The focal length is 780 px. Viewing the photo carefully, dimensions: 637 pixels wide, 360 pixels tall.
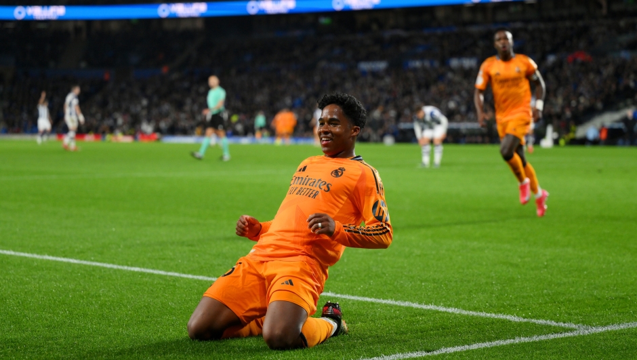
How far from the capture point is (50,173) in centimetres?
1669

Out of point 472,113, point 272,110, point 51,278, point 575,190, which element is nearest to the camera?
point 51,278

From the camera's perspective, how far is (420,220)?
977 centimetres

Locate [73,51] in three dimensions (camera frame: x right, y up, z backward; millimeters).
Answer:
(-18985, 9978, -60500)

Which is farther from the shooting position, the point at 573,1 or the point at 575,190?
the point at 573,1

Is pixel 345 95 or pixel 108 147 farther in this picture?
pixel 108 147

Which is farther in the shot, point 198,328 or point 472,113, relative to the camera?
point 472,113

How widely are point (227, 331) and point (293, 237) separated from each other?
63 centimetres

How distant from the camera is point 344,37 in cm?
5316

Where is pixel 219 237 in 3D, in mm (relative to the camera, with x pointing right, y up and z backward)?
(-1037, -606, -8211)

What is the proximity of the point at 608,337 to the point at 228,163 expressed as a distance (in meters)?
17.6

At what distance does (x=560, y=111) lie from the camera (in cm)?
3747

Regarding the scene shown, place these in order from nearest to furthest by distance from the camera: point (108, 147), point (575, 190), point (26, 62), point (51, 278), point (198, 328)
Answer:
point (198, 328), point (51, 278), point (575, 190), point (108, 147), point (26, 62)

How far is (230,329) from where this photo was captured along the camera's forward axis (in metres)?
4.31

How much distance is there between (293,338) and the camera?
4000mm

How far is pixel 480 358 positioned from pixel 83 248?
180 inches

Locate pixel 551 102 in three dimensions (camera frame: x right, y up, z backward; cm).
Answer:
(1156, 383, -3866)

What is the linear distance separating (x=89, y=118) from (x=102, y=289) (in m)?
50.3

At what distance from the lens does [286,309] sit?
4070 mm

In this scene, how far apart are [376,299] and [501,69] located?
20.8 ft

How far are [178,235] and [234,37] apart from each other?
51.6 meters

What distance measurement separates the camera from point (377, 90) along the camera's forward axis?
152ft

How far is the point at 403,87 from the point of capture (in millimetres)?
45344
